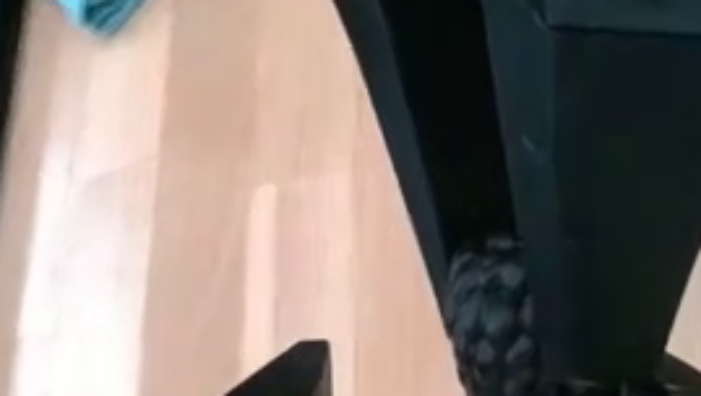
<question>How far does the camera sit from point (525,181)?</question>
<answer>Roughly 3 inches</answer>
<question>Is point (269,259) nearer the camera than point (144,147), or is it the reverse?</question>
<answer>Point (269,259)</answer>
<question>what is distance of point (400,326) to the camera</question>
<answer>Roughly 10 inches</answer>
<question>What's farther from the viewpoint: point (608,84) or point (238,22)?</question>
<answer>Point (238,22)</answer>
<question>How far off is point (3,295) from whoever took this picture?</question>
<answer>Roughly 15 inches</answer>
<question>What distance is there between point (608,84) and point (269,259)?</question>
<answer>Roughly 9 inches</answer>
